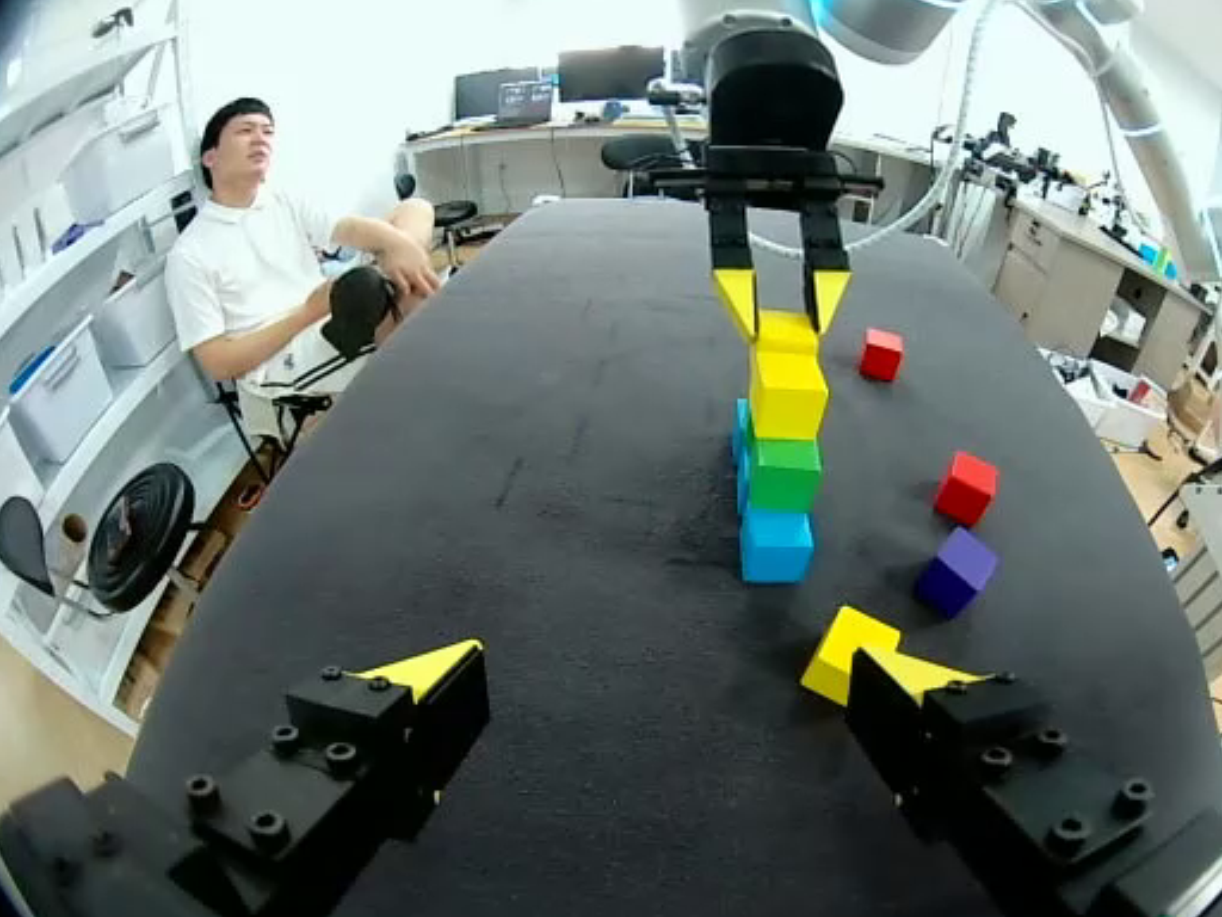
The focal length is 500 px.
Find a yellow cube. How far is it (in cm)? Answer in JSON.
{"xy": [788, 395], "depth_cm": 21.9}
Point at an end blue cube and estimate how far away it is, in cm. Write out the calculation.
Location: (776, 538)
Endpoints: (741, 545), (812, 545)
Size in the image = 812 - 741 = 71 px
Real size ≈ 3.4 cm
Depth = focal length × real size / size in the image = 500 × 3.4 / 71 = 23.9 cm
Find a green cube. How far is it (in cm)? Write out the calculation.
Location: (781, 466)
Endpoints: (785, 440), (785, 512)
Size in the image = 512 - 440 = 72 px
Real size ≈ 3.5 cm
Depth = focal length × real size / size in the image = 500 × 3.5 / 72 = 24.3 cm
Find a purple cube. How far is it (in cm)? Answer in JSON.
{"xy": [953, 581], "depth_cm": 22.0}
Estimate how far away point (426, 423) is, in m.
0.329
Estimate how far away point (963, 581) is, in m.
0.215
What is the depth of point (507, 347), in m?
0.401
